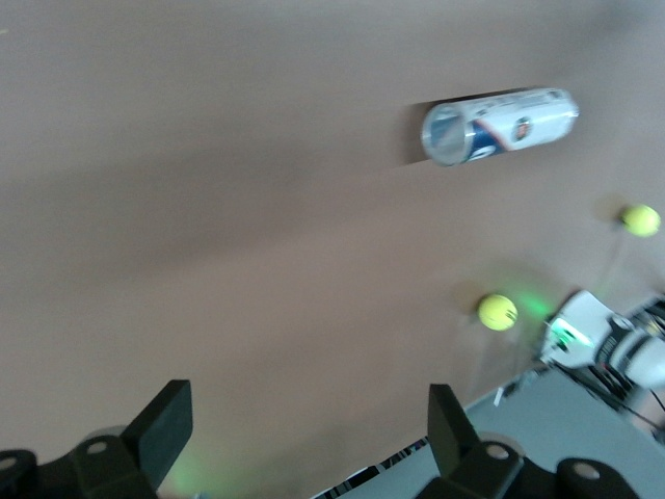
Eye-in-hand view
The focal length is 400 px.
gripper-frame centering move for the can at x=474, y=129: 6.7 inches to the right, 7.1 inches up
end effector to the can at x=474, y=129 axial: 12.6 inches
